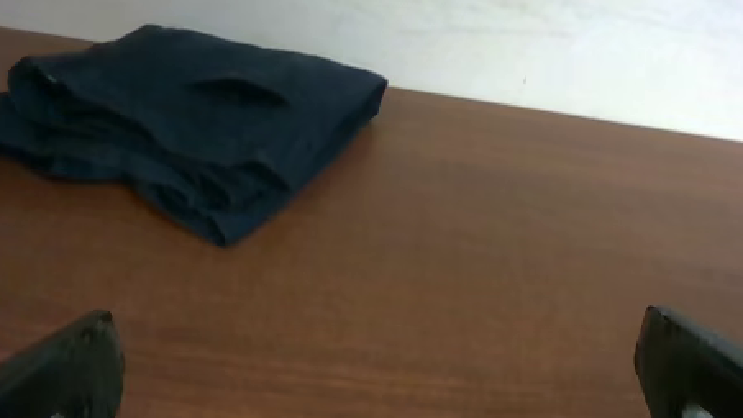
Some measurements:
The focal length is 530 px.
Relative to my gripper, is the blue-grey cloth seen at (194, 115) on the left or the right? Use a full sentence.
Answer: To line up with the blue-grey cloth seen at (194, 115), the gripper must shift left.
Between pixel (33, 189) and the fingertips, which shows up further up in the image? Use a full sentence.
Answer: In the image, pixel (33, 189) appears further up.
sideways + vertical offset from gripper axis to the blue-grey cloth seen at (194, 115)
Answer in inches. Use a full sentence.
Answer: To line the gripper up with the blue-grey cloth seen at (194, 115) in its own frame, it should move 6.1 inches to the left and 3.7 inches down.
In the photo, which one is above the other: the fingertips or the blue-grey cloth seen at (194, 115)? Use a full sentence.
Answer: The blue-grey cloth seen at (194, 115) appears above the fingertips in the photo.
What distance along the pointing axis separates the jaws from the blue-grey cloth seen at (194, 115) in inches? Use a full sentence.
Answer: In the gripper's forward direction, the gap from the tips to the blue-grey cloth seen at (194, 115) measures 12.9 inches.
